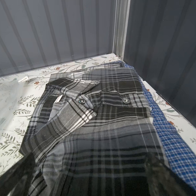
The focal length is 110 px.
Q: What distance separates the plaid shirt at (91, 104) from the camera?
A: 22.2 centimeters
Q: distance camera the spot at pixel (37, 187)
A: 14.5 centimeters
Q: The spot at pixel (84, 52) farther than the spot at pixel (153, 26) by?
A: 13.3 centimeters
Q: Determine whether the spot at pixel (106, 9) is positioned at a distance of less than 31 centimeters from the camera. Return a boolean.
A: false
